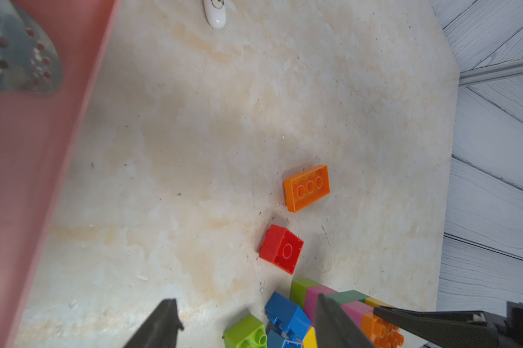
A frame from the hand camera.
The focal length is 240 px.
Is the orange top brick at (306, 187) positioned less than 26 cm from the arm's fingertips? Return a boolean.
True

The gripper should point straight at the lime square plastic brick at (246, 337). How far must it move in each in-plane direction in centimetres? Use a full sentence.
Before approaching the lime square plastic brick at (246, 337), the arm must first move 0 cm right and 12 cm down.

Is the gripper going to be short of the lime square plastic brick at (246, 337) even after moving 10 cm in the direction it points? Return a boolean.
False

